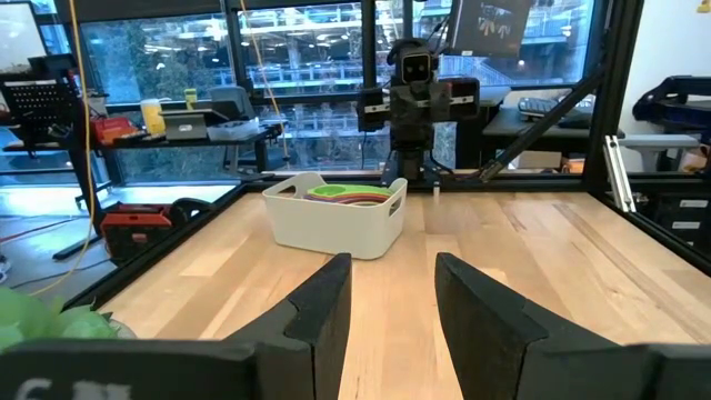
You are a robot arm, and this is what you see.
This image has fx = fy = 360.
how far do the fingers have to go forward to get to the basket seen at column 334, row 227
Give it in centimeters. No need to be exact. Digits only. -> 35
does the gripper need to shift right to line up with the basket seen at column 334, row 227 -> no
